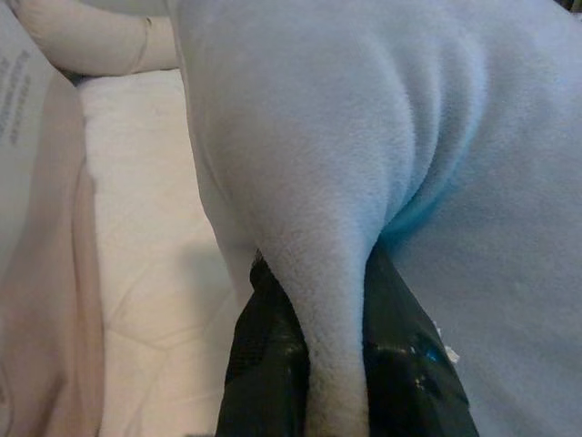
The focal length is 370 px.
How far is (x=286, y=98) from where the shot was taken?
0.07 meters

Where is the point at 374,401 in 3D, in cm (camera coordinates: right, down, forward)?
(1.3, 2.8, 5.8)

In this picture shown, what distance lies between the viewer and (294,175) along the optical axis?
0.215ft

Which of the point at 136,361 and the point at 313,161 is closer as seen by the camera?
the point at 313,161

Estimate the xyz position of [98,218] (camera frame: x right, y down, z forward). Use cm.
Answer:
(-27.0, -0.3, 51.9)

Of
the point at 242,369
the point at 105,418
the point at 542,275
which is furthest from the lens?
the point at 105,418

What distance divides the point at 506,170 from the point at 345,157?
48mm

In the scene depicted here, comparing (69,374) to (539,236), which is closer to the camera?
(539,236)

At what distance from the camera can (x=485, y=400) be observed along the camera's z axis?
0.259 feet

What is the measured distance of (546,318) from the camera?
0.09 m

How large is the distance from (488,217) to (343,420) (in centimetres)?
6.1

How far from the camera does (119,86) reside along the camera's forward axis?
90.4cm

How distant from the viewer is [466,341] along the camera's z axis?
3.41 inches

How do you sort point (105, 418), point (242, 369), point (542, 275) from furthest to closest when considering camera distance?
1. point (105, 418)
2. point (542, 275)
3. point (242, 369)

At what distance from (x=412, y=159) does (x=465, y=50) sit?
0.115ft

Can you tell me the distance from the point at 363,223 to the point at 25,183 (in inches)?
20.73

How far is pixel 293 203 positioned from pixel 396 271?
0.02 m

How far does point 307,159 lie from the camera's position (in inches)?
2.59

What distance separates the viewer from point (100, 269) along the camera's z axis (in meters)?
0.44

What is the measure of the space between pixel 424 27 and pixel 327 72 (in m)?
0.03

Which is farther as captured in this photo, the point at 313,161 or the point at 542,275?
the point at 542,275

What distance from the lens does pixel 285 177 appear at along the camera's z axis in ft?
0.22

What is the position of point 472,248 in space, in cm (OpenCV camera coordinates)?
(4.4, 0.7, 9.1)
